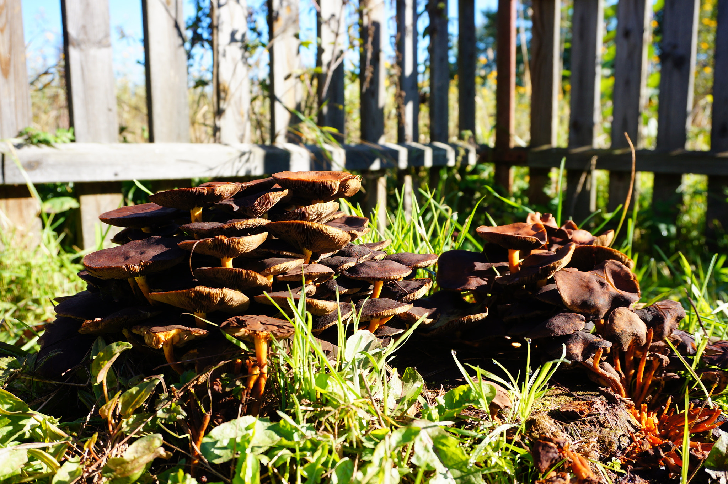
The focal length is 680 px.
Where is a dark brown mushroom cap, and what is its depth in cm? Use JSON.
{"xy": [134, 258], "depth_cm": 45.7}
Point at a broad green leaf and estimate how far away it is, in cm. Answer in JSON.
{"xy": [134, 460], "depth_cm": 42.1}
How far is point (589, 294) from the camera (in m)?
0.504
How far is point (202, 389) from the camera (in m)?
0.481
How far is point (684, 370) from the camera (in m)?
0.579
